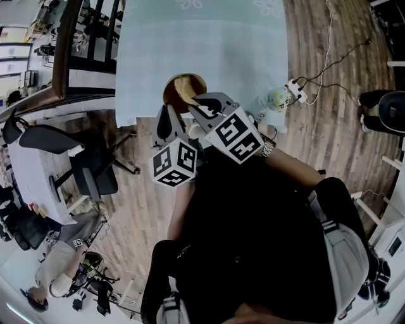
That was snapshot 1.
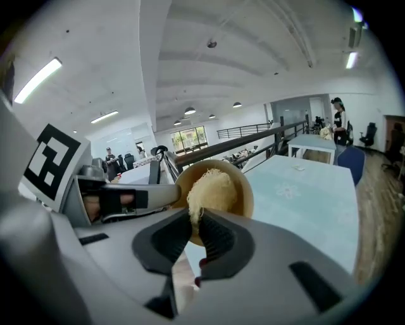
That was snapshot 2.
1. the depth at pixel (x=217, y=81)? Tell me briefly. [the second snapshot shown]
About 3.73 metres from the camera.
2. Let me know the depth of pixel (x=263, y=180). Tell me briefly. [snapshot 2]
Approximately 0.59 metres.
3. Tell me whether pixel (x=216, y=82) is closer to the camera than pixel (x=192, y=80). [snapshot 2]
No.
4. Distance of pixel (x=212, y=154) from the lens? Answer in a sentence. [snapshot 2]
The camera is 0.77 metres from pixel (x=212, y=154).
